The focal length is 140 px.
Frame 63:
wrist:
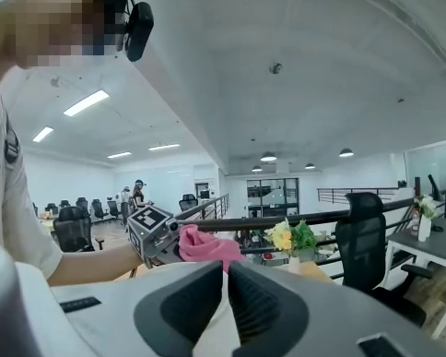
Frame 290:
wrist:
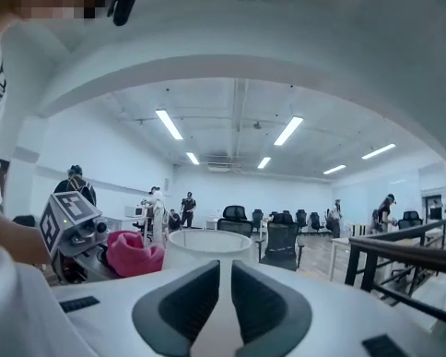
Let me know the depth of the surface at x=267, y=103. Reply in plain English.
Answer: 2.84 m.
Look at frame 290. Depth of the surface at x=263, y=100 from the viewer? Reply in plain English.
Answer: The camera is 2.78 m from the surface at x=263, y=100.
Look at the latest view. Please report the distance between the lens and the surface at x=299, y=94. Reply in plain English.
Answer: 2.45 m or so.
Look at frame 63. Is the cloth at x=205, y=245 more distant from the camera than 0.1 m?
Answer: yes
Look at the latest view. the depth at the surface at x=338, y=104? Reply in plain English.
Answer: Approximately 2.41 m.
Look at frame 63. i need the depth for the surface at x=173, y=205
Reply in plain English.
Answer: The depth is 5.27 m.
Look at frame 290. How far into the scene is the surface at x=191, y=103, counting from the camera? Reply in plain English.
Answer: The depth is 2.91 m.
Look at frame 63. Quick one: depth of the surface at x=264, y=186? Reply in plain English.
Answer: Depth: 6.36 m.
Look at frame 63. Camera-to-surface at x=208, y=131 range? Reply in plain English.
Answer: Somewhere near 2.33 m.
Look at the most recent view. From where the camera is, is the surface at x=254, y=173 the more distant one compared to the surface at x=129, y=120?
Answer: yes
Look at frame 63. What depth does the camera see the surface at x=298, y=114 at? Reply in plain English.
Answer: That's 3.60 m.
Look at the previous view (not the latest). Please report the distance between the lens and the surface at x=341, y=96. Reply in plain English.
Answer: Depth: 2.51 m.
